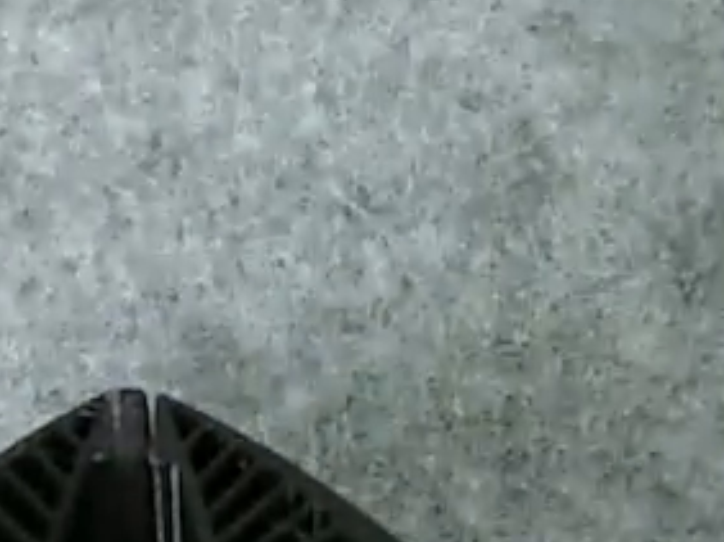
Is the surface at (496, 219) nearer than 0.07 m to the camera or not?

nope

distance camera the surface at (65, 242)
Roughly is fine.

Maybe 0.16 m.

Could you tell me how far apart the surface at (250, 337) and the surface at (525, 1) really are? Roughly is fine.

Just about 0.06 m.

